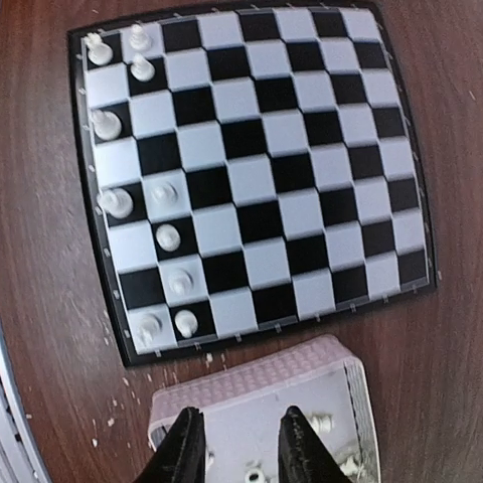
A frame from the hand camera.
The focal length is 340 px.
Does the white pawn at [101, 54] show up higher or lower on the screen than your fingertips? Higher.
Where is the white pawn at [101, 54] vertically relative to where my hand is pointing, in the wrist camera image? Up: 0.13 metres.
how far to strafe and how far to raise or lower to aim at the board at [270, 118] Right: 0.02 metres, up: 0.07 metres.
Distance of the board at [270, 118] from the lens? 0.25 metres.
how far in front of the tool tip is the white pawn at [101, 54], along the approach 0.20 metres.
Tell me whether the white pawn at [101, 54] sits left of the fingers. Yes.
